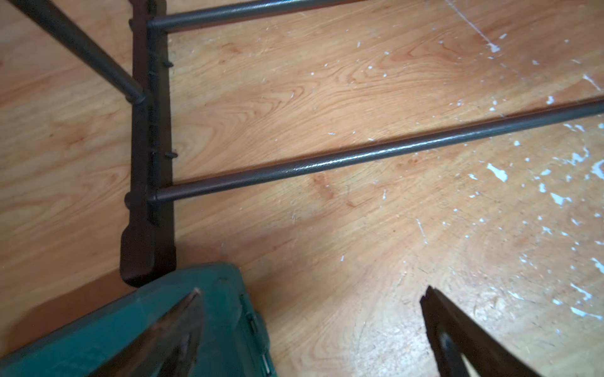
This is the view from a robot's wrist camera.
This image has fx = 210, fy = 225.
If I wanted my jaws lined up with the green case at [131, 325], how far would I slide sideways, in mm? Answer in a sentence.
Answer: The side offset from the fingertips to the green case at [131, 325] works out to 101 millimeters left.
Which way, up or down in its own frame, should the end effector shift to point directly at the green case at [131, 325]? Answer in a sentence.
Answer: In the tool frame, pointing straight at the green case at [131, 325] requires the gripper to move down.
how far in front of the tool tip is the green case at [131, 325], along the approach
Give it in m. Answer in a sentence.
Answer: The approach depth from the fingertips to the green case at [131, 325] is about 0.012 meters.
